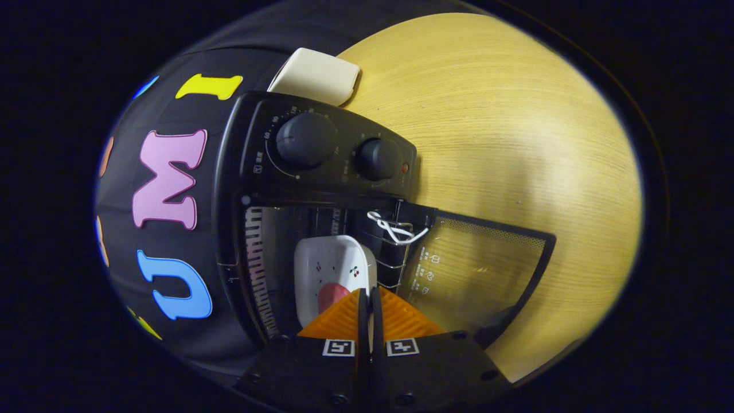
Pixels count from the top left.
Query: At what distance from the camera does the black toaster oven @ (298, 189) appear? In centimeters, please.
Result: 10.7 centimeters
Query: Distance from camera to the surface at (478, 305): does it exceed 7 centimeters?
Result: Yes
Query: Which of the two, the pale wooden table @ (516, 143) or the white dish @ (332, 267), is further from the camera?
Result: The white dish
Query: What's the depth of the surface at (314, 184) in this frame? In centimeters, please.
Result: 11.4 centimeters
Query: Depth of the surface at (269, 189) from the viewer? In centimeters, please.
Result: 9.4 centimeters
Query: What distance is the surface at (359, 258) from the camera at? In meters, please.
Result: 0.168 meters
